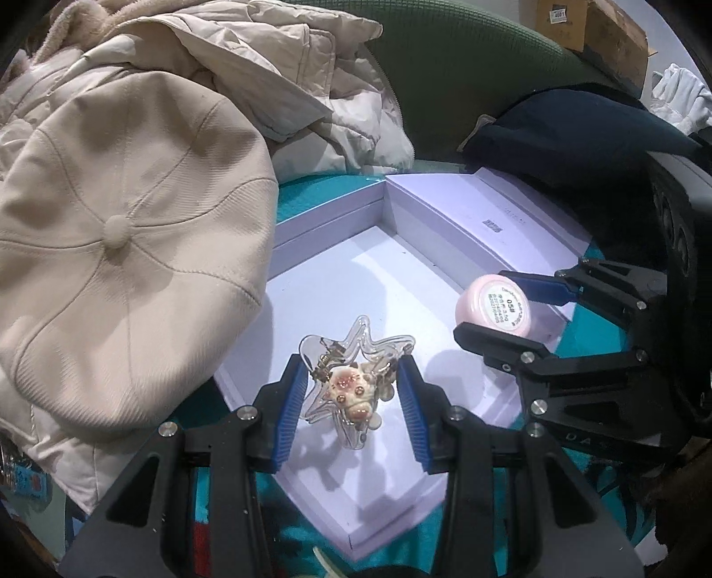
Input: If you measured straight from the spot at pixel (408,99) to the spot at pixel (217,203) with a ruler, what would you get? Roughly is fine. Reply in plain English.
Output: About 396 mm apart.
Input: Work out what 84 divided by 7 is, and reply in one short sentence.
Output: 84 divided by 7 is 12.
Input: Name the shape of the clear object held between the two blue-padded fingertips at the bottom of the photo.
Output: A five-pointed star
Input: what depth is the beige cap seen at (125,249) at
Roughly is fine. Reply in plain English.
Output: Roughly 115 mm.
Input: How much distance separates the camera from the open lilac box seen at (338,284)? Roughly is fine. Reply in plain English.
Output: That's 254 mm.
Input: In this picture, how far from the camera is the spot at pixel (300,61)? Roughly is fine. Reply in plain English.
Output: Roughly 270 mm from the viewpoint.
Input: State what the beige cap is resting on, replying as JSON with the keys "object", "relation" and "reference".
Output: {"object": "beige cap", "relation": "on", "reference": "cream garment"}
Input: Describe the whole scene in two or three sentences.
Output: Black gripper fingers with blue pads hold a clear star-shaped item over an open pale lilac box, while another gripper at the right holds a small pink round object with a label. A beige cap and a cream garment are piled on the left. A teal surface shows beneath the box, with a green curved backrest, a dark cloth item and a cardboard box in the background.
